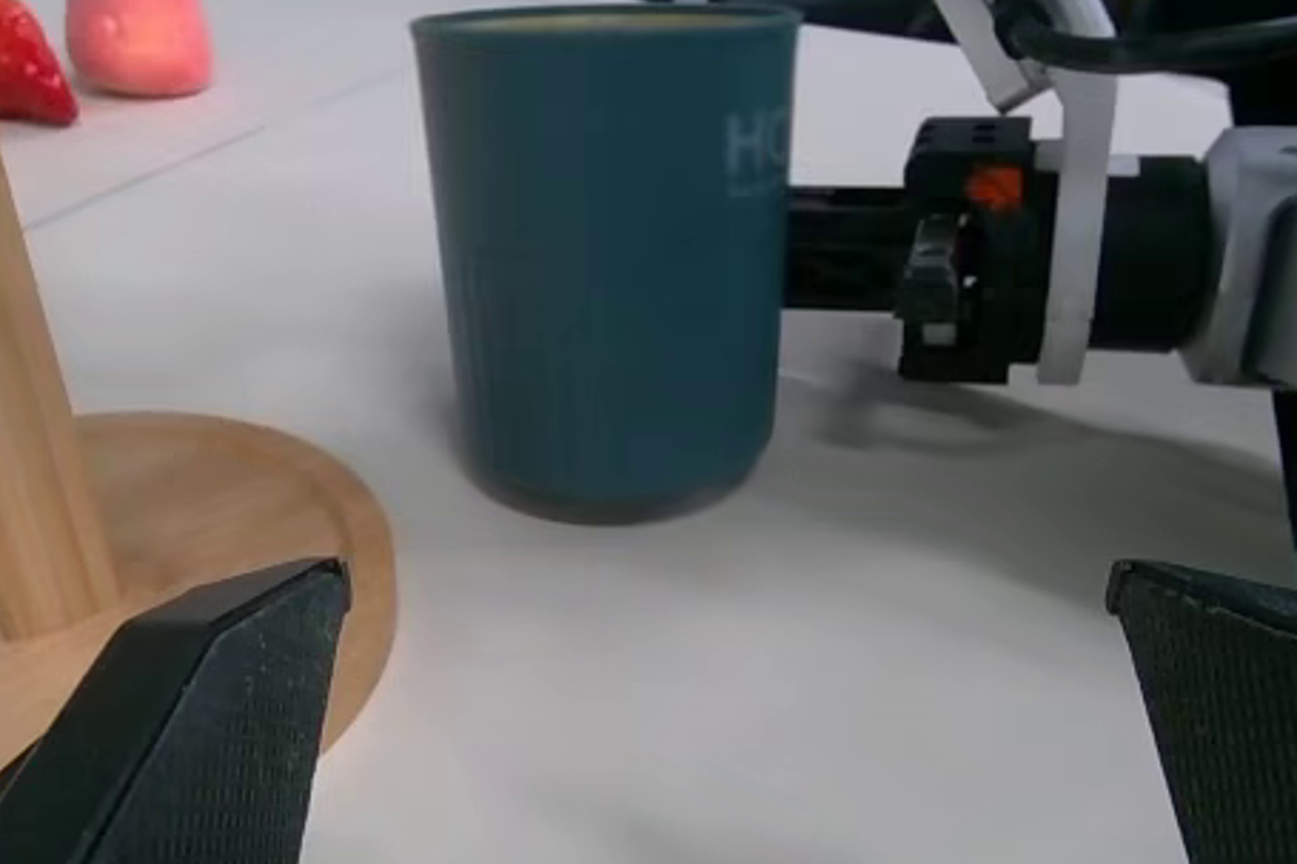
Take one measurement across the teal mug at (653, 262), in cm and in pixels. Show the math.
Real size ≈ 7.3 cm
Edge pixels: (440, 262), (782, 262)
Size in the image = 782 - 440 = 342 px
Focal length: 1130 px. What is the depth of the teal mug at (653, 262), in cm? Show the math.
Depth = focal length * real size / size in the image = 1130 * 7.3 / 342 = 24.1 cm
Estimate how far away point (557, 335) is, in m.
0.231
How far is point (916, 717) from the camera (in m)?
0.210
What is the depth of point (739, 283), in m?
0.235
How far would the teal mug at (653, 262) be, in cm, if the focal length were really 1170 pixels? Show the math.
Depth = focal length * real size / size in the image = 1170 * 7.3 / 342 = 25.0 cm
